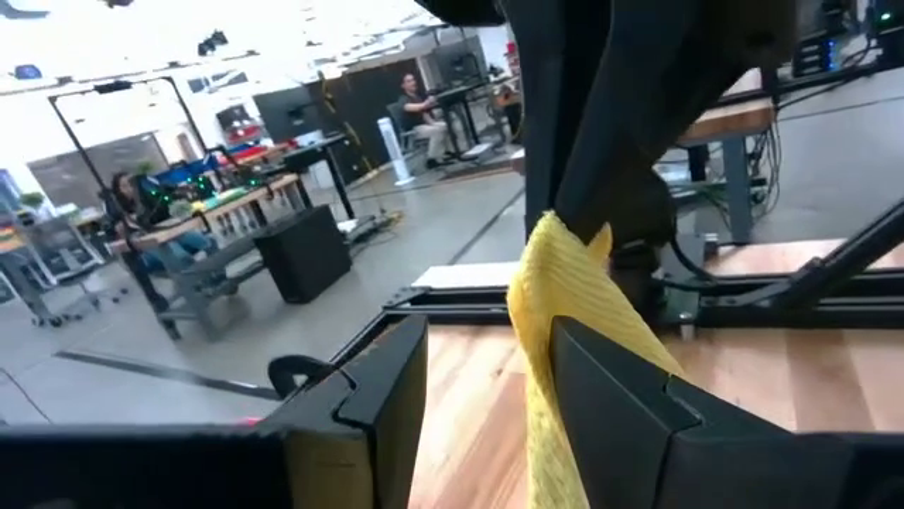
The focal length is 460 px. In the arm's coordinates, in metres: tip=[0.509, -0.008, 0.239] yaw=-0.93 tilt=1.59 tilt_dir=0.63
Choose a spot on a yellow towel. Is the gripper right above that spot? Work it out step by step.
Yellow towel: pixel (562, 287)
Going straight down, the gripper lands: below the picture
Gap right in the picture: about 0.020 m
Gap up in the picture: about 0.020 m
Picture right, in the arm's axes = (cos(yaw), sin(yaw)) = (cos(-0.93), sin(-0.93)) = (0.598, -0.802)
Picture up, in the arm's axes = (-sin(yaw), cos(yaw)) = (0.802, 0.598)
Move = gap right * picture right + gap up * picture up = 0.020 * (0.598, -0.802) + 0.020 * (0.802, 0.598) = (0.028, -0.004) m
Goal = tip + move = (0.509, -0.008) + (0.028, -0.004) = (0.537, -0.012) m
Distance to move = sqrt(0.028^2 + (-0.004)^2) = 0.028 m
Lined up (within 0.02 m)? 0.028 >= 0.02, so no
